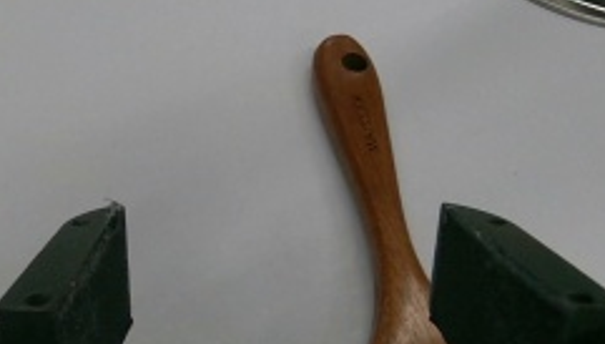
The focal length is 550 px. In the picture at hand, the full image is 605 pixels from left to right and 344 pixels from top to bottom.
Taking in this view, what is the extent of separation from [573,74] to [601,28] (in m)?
0.035

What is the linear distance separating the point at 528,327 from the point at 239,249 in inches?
4.06

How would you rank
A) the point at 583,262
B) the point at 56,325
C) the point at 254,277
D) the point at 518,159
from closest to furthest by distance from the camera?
the point at 56,325 → the point at 254,277 → the point at 583,262 → the point at 518,159

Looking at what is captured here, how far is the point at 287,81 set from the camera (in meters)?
0.213

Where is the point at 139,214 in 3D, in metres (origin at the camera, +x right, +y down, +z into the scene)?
(-0.053, 0.014, 0.170)

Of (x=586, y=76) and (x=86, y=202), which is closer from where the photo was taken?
(x=86, y=202)

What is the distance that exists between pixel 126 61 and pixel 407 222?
12.0cm

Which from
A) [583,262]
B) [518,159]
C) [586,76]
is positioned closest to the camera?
[583,262]

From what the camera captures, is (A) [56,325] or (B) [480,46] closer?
(A) [56,325]

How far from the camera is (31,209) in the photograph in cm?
16.5

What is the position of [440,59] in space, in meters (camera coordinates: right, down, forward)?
(0.054, -0.045, 0.233)

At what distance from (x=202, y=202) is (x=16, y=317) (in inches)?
4.46

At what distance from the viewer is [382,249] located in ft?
0.544

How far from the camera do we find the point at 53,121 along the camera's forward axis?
18.6 cm

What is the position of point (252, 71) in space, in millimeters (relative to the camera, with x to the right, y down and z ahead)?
(-20, -39, 214)

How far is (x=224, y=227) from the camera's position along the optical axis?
17.2cm

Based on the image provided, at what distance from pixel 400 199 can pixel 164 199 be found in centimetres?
7.5

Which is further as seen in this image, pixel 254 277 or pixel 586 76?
pixel 586 76

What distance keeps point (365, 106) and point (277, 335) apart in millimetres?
85

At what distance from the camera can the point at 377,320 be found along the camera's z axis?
15.5 cm

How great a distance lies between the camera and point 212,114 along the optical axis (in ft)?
0.652

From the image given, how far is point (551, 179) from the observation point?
20.4 cm

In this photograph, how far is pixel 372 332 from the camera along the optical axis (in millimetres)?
160
